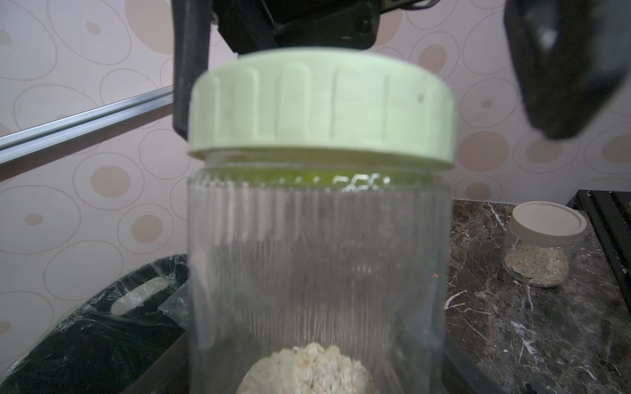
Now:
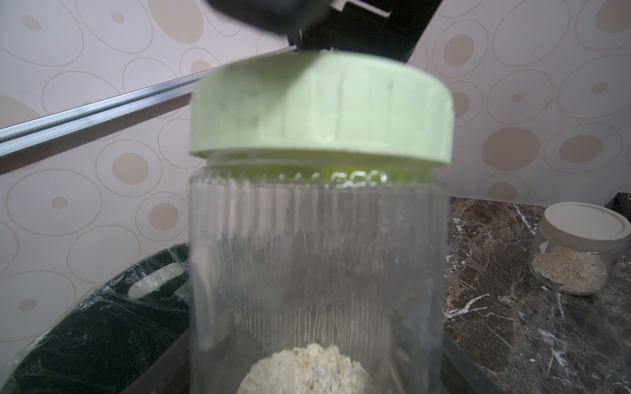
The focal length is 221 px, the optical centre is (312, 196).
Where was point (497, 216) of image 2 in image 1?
[474, 215]
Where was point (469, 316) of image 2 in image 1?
[448, 312]
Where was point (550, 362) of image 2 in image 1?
[521, 352]
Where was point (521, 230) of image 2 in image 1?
[495, 228]
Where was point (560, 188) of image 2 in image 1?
[529, 187]
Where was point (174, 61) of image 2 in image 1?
[154, 72]
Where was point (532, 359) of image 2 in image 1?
[505, 349]
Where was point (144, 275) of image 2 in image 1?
[127, 291]
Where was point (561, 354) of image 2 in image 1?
[530, 343]
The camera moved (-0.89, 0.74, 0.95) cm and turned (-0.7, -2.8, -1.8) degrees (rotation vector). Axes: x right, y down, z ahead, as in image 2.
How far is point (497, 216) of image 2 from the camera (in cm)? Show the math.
Match in image 1: (474, 215)
Lens distortion: small
Without the rotation = (474, 215) rotated by (0.7, 2.8, 1.8) degrees = (490, 218)
Disparity in x = 490 - 497 = -7 px, too small to triangulate
Depth by eye ≈ 49.9 cm
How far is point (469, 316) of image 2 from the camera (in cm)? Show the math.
Match in image 1: (448, 312)
Lens distortion: small, but non-square pixels can throw off triangulation
Depth by eye ≈ 35.6 cm
